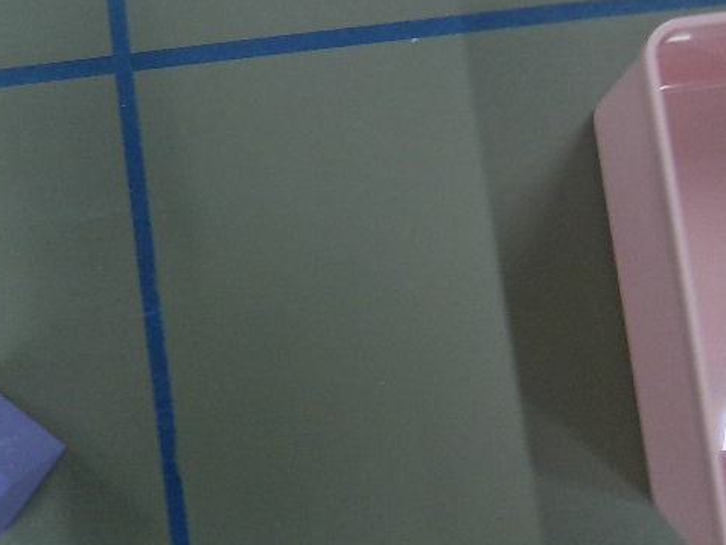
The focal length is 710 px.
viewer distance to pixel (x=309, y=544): 39 cm
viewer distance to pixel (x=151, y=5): 38 cm
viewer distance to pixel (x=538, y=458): 38 cm
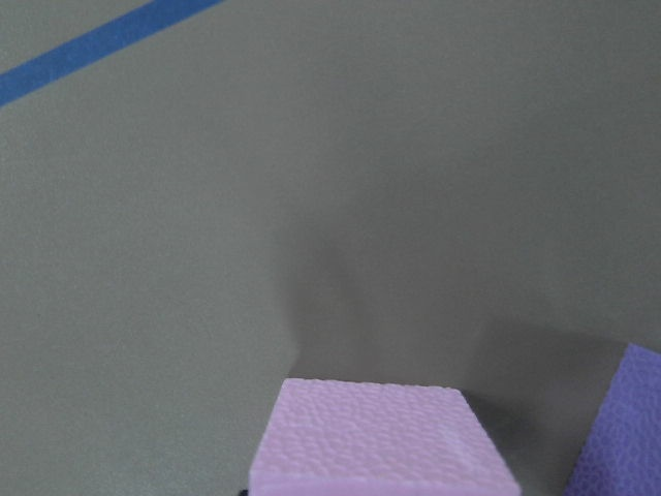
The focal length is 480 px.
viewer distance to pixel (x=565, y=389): 16 cm
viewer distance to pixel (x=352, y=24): 16 cm
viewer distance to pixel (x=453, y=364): 17 cm
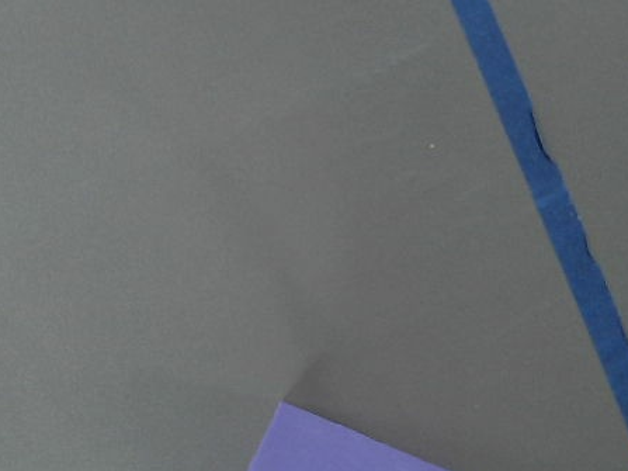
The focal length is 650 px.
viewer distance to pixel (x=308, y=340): 20 cm
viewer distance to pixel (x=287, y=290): 20 cm
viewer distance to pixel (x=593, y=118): 19 cm
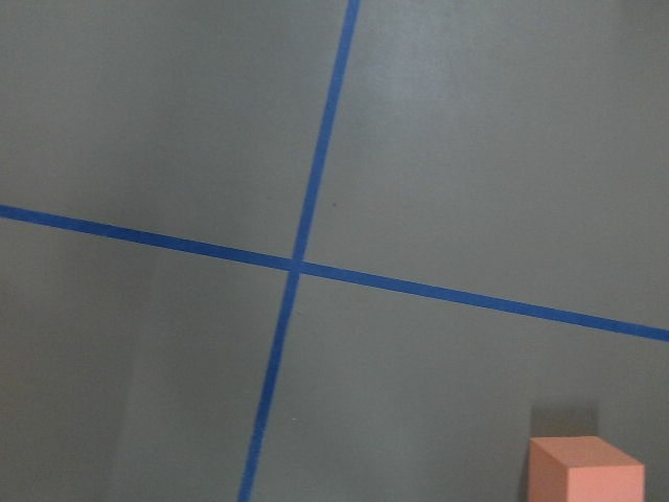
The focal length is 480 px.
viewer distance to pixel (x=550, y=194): 42 cm
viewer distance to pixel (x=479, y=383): 41 cm
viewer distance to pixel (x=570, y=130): 42 cm
